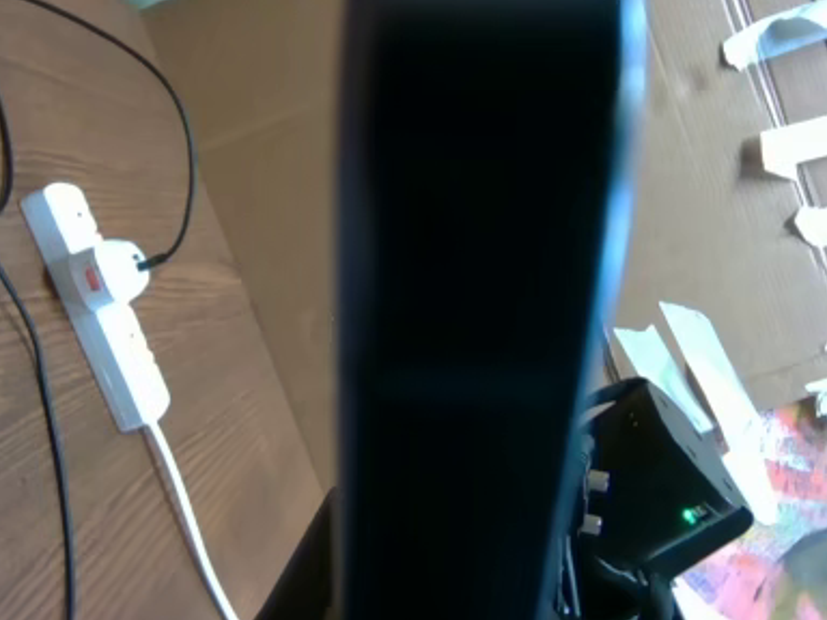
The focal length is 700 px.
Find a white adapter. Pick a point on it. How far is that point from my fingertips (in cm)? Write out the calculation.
Where the fingertips would meet: pixel (373, 520), depth ~ 9.5 cm
White adapter: pixel (100, 274), depth ~ 52.8 cm
Ahead = object depth - fingertip depth = 52.8 - 9.5 = 43.3 cm
Right of the fingertips ~ -21.1 cm
Down from the fingertips ~ -3.2 cm
Distance = sqrt(ahead**2 + right**2 + down**2) = sqrt(43.3**2 + (-21.1)**2 + (-3.2)**2) = 48.3 cm
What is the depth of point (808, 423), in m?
0.91
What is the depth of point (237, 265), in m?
0.99
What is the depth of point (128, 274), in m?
0.55
